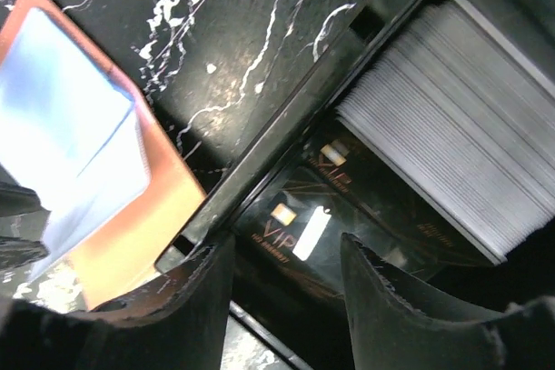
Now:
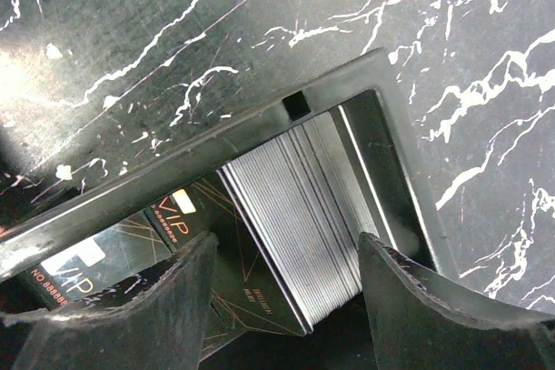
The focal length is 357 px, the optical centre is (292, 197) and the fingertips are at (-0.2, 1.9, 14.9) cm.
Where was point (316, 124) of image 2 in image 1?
[431, 25]
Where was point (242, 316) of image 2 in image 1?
[429, 250]
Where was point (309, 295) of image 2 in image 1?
[487, 222]
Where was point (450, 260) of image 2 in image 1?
out of view
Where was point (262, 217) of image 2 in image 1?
[401, 151]
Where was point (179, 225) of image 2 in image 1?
[342, 176]
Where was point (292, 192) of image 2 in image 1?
[427, 113]
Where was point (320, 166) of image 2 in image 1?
[453, 72]
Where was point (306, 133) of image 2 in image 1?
[422, 40]
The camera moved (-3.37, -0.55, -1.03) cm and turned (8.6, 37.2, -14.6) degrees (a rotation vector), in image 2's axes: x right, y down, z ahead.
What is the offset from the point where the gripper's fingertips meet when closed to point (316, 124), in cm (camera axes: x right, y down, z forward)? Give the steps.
Match in image 1: (431, 25)
Lens distortion: small
Corrected for the turn = (431, 25) rotated by (-8.6, -37.2, 14.6) degrees = (220, 103)
Parallax in x = 220 - 316 = -96 px
Pixels from centre = 220 - 292 = -72 px
Depth = (focal length × move right - pixels from centre × move ahead) / parallax = (357 × (-3.37) - (-72) × (-1.03)) / (-96) = (-1203.09 - 74.16) / (-96) = -1277.25 / (-96) = 13.3 cm
Right of the camera = (x - centre x) × depth / focal length = (316 - 292) × 13.3 / 357 = 0.9 cm
Down from the camera = (y - centre y) × depth / focal length = (124 - 197) × 13.3 / 357 = -2.7 cm
From the fingertips = (right, down, depth) - fingertips = (0.9, -2.7, 13.3) - (-0.2, 1.9, 14.9) = (1.1, -4.6, -1.6) cm
Between the fingers? no
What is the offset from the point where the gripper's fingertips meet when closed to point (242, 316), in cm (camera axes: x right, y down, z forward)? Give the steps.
Match in image 1: (429, 250)
Lens distortion: small
Corrected for the turn = (429, 250) rotated by (-8.6, -37.2, 14.6) degrees = (165, 310)
Parallax in x = 165 - 242 = -77 px
Pixels from centre = 165 - 292 = -127 px
Depth = (focal length × move right - pixels from centre × move ahead) / parallax = (357 × (-3.37) - (-127) × (-1.03)) / (-77) = (-1203.09 - 130.81) / (-77) = -1333.9 / (-77) = 17.3 cm
Right of the camera = (x - centre x) × depth / focal length = (242 - 292) × 17.3 / 357 = -2.4 cm
Down from the camera = (y - centre y) × depth / focal length = (316 - 197) × 17.3 / 357 = 5.8 cm
From the fingertips = (right, down, depth) - fingertips = (-2.4, 5.8, 17.3) - (-0.2, 1.9, 14.9) = (-2.2, 3.9, 2.4) cm
Between the fingers? no
